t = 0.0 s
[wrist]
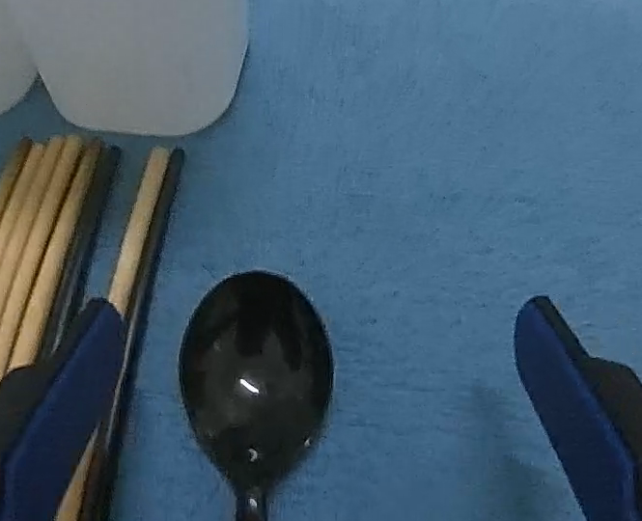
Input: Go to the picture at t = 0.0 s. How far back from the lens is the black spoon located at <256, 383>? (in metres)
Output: Estimated at 0.124 m.
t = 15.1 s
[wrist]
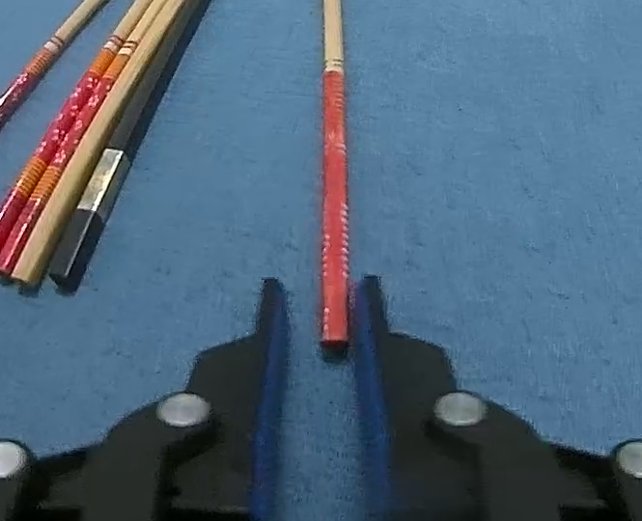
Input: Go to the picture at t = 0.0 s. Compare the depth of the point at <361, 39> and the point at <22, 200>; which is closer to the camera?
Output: The point at <22, 200> is closest.
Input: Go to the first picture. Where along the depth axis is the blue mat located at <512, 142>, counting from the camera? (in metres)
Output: Approximately 0.184 m.
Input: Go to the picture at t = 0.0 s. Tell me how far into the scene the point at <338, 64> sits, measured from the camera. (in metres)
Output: 0.203 m.
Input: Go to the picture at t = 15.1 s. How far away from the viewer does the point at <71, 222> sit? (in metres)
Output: Somewhere near 0.141 m.
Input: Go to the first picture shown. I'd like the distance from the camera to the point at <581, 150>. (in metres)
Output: Approximately 0.182 m.
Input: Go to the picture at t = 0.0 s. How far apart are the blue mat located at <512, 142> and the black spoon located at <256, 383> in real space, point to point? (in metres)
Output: approx 0.116 m
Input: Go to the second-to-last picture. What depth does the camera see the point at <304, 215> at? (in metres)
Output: About 0.169 m from the camera.
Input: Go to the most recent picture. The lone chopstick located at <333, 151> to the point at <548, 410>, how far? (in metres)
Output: 0.079 m or so.
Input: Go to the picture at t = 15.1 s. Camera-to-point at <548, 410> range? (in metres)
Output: It's 0.111 m away.
